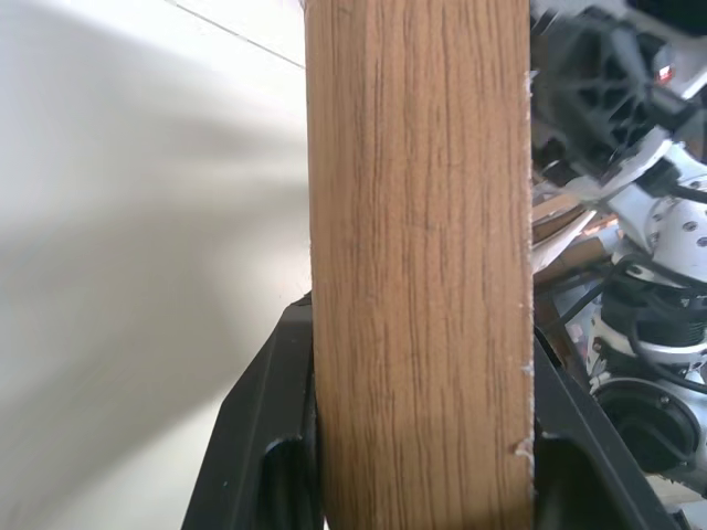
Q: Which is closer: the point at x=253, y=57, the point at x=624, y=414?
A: the point at x=624, y=414
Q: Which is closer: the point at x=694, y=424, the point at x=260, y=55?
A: the point at x=694, y=424
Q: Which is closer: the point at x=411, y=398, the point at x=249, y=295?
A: the point at x=411, y=398
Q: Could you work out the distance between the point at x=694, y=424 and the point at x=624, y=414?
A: 3.4 centimeters
